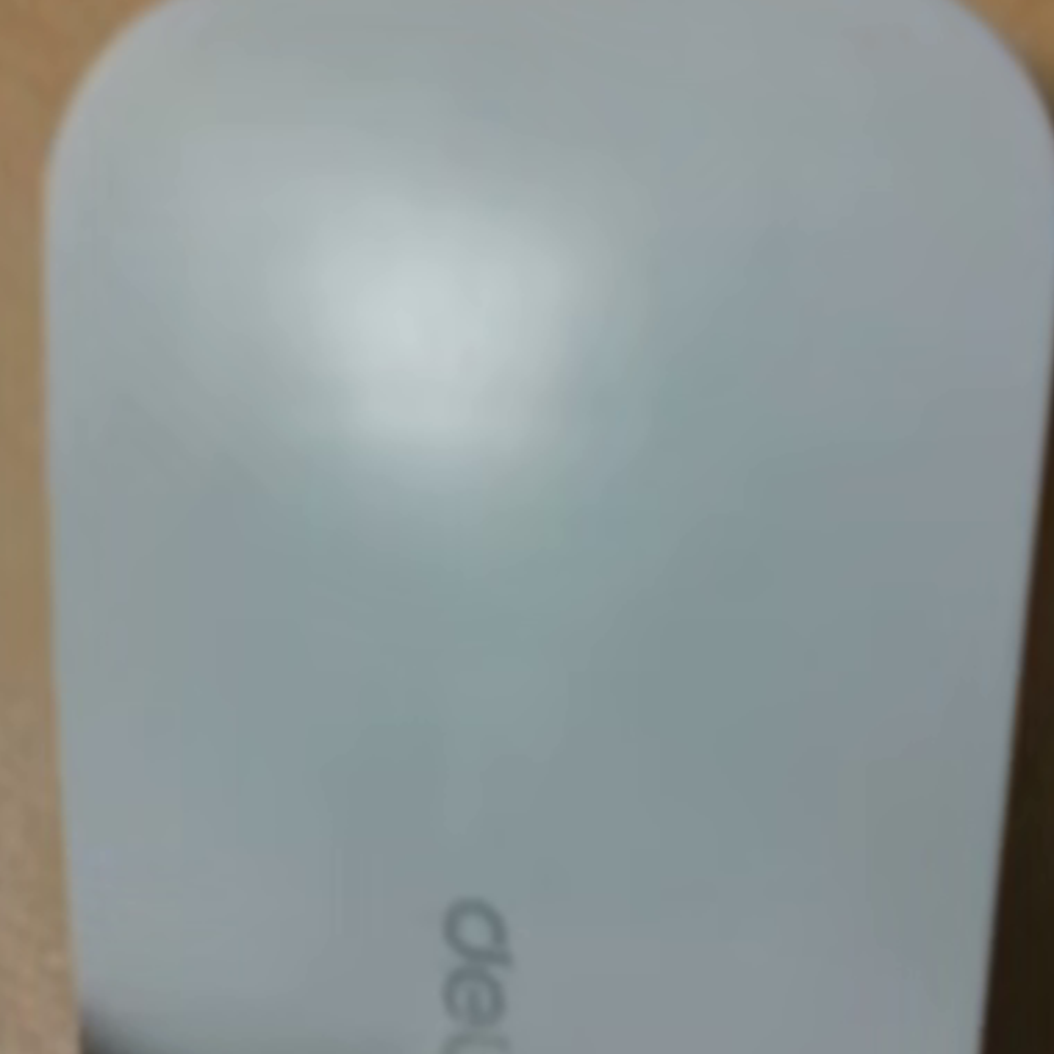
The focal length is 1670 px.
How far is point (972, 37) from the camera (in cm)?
8.6
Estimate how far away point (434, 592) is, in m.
0.099
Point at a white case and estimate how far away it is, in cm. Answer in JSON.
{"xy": [539, 653], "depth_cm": 9.8}
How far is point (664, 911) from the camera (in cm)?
10.1
